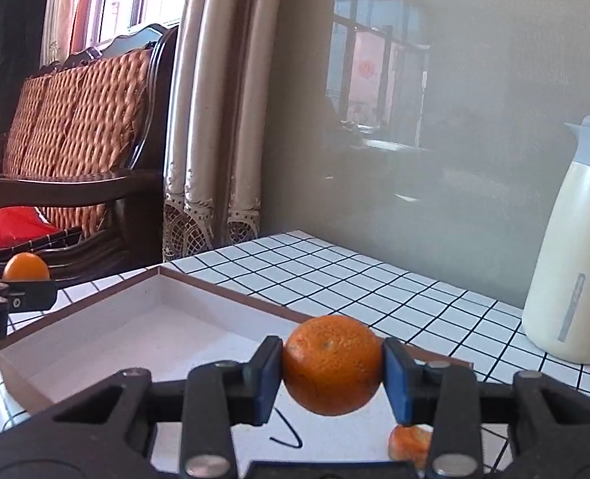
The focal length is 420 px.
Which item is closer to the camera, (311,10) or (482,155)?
(482,155)

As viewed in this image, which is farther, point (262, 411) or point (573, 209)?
point (573, 209)

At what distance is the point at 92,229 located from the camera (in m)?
0.902

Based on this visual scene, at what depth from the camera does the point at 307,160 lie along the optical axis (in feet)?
2.519

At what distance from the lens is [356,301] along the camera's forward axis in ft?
1.705

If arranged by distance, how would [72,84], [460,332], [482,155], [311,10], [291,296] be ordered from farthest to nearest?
[72,84], [311,10], [482,155], [291,296], [460,332]

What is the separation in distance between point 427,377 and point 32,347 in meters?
0.334

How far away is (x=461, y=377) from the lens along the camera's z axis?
0.280 ft

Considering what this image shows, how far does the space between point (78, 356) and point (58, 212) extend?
91.6 cm

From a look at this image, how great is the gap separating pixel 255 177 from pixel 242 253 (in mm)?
199

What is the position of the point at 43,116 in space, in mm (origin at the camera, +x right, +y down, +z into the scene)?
(-997, -481, 1389)

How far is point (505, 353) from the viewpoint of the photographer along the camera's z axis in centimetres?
40.9

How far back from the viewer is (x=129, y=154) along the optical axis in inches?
34.20

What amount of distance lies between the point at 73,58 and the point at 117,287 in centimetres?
141.5

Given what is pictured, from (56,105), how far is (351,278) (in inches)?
51.60

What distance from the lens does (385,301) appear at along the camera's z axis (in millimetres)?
526

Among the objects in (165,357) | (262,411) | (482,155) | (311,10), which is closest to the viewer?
(262,411)

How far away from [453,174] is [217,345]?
0.416 metres

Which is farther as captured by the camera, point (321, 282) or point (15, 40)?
point (15, 40)

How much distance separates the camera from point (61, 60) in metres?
1.621

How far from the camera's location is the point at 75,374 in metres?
0.316

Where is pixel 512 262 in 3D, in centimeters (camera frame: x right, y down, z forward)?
(30.9, 3.2, 54.3)

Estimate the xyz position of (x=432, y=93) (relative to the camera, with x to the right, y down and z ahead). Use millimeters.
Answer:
(206, -224, 589)
